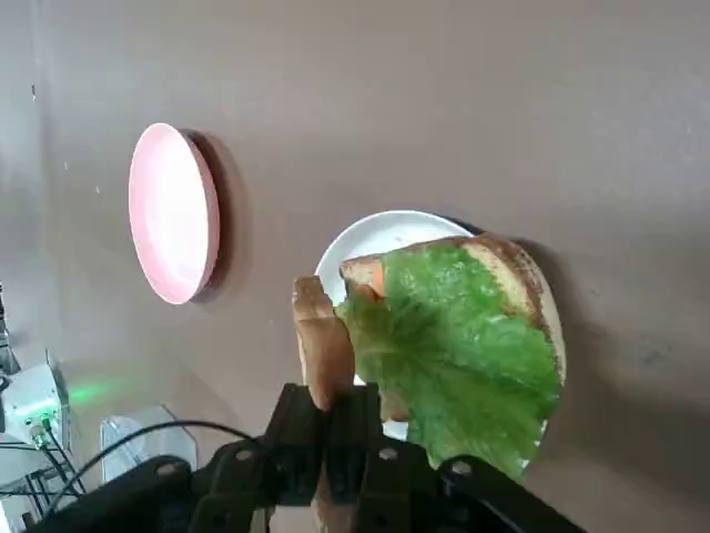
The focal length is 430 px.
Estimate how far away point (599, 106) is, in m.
0.201
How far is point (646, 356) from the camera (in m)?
0.201
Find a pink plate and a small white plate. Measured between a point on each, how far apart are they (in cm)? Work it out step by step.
Pink plate: pixel (173, 211), depth ~ 50.5 cm
Small white plate: pixel (383, 232), depth ~ 28.6 cm
Gap across the image ~ 23.9 cm
Depth gap = 50.5 - 28.6 = 21.9 cm
Total distance = sqrt(gap across the image**2 + depth gap**2) = sqrt(23.9**2 + 21.9**2) = 32.4 cm
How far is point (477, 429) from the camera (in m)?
0.200
